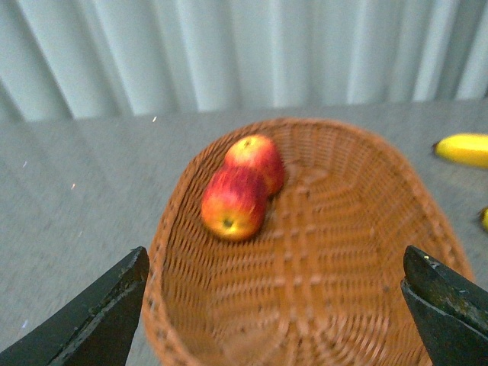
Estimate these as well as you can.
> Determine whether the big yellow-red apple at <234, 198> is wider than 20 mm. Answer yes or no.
Yes
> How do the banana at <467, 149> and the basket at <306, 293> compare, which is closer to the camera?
The basket
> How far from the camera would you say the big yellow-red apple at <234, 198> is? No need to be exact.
28 cm
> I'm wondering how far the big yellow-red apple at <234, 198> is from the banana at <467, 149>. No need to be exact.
31 cm
